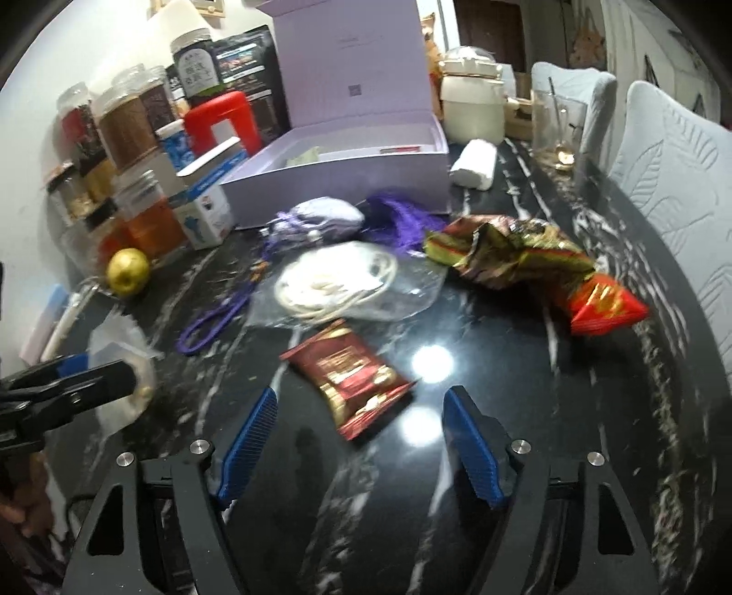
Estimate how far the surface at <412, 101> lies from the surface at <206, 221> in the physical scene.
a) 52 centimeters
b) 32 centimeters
b) 32 centimeters
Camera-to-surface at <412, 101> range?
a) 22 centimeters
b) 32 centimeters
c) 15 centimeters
b) 32 centimeters
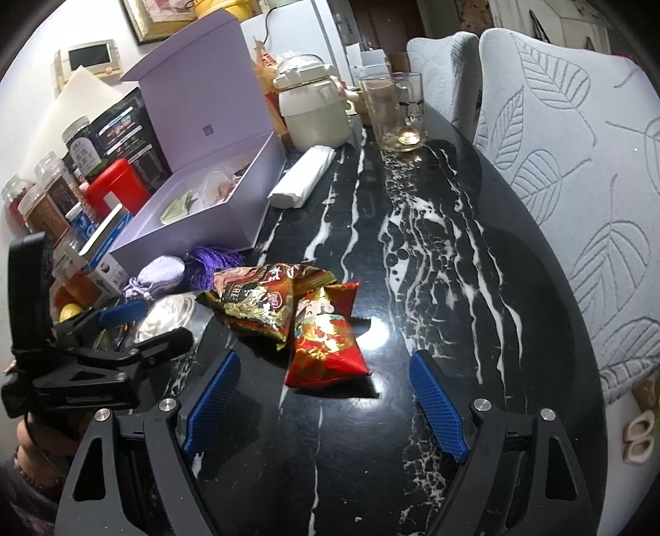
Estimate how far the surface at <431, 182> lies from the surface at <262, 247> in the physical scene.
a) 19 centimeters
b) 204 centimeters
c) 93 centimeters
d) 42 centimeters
a) 19 centimeters
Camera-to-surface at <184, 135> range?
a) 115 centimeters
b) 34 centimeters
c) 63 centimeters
b) 34 centimeters
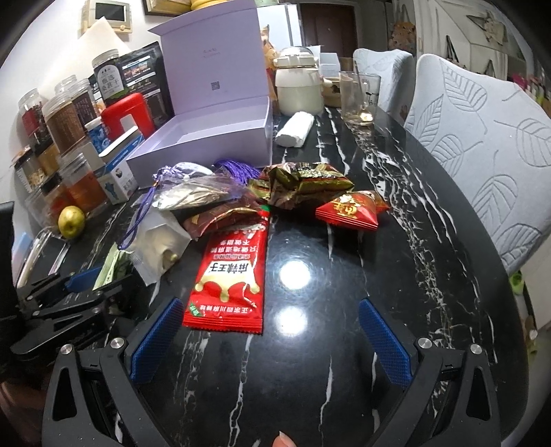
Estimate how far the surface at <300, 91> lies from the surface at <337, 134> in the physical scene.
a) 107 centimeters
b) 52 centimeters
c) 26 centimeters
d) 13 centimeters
d) 13 centimeters
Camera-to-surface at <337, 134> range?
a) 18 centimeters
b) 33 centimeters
b) 33 centimeters
